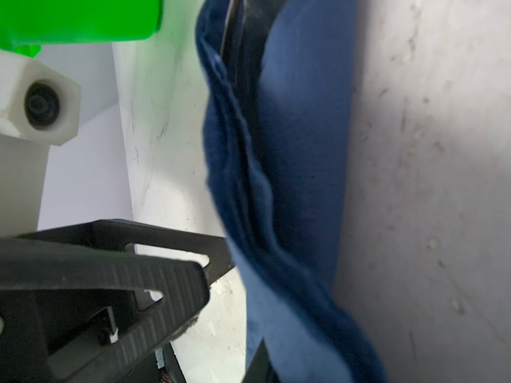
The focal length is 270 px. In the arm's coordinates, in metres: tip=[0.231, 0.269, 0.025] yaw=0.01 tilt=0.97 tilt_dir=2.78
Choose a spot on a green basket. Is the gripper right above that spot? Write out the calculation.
Green basket: at (41, 2)
Going straight down, the gripper lands at: (316, 333)
Offset right in the picture ≈ -0.166 m
Offset up in the picture ≈ 0.147 m
Picture right, in the arm's axes = (cos(yaw), sin(yaw)) = (cos(0.01), sin(0.01)) = (1.000, 0.010)
Picture up, in the arm's axes = (-sin(yaw), cos(yaw)) = (-0.010, 1.000)
Move = offset right × picture right + offset up × picture up = -0.166 × (1.000, 0.010) + 0.147 × (-0.010, 1.000) = (-0.167, 0.145) m
Target = tip + move = (0.231, 0.269) + (-0.167, 0.145) = (0.064, 0.414) m
Distance to move = √((-0.167)² + 0.145²) = 0.221 m
Lined up (within 0.02 m)? 0.221 ≥ 0.02, so no
